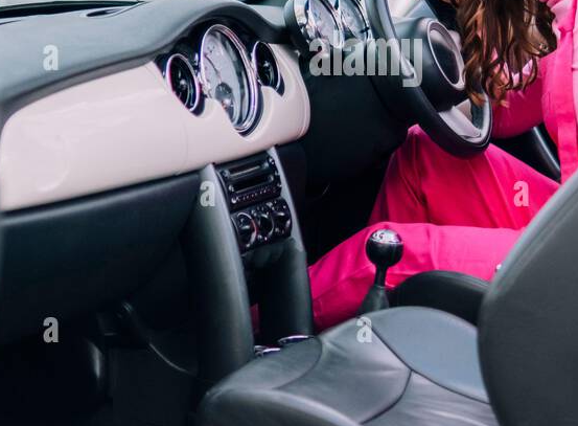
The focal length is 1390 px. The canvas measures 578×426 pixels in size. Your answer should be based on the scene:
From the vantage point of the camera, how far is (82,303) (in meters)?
2.52

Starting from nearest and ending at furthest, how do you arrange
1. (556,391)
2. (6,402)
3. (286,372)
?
(556,391)
(286,372)
(6,402)

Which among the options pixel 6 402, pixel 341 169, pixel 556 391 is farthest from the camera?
pixel 341 169

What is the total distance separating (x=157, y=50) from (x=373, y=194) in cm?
102

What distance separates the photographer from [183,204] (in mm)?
2601

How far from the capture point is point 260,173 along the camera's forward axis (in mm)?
2836

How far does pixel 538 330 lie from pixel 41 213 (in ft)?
2.71

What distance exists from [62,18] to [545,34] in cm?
113

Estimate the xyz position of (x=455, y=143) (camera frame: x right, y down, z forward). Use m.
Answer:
(0.37, -0.15, 3.06)

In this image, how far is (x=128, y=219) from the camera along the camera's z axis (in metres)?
2.46

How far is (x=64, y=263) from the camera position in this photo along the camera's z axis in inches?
93.4

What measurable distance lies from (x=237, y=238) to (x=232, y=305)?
180 mm

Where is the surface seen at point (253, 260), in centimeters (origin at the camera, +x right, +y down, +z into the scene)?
(-7, 9, 278)

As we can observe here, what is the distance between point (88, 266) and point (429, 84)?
0.98 metres

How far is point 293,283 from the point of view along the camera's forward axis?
2.87m

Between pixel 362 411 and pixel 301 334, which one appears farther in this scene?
pixel 301 334

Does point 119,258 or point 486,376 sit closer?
point 486,376

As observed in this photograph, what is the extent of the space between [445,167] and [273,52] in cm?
52

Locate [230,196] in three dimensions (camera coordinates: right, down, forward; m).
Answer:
(-0.11, -0.03, 2.72)

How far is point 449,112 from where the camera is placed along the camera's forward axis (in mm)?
3109

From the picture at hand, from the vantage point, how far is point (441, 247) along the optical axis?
9.51 ft

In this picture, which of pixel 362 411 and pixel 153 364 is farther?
pixel 153 364

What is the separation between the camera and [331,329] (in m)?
2.63
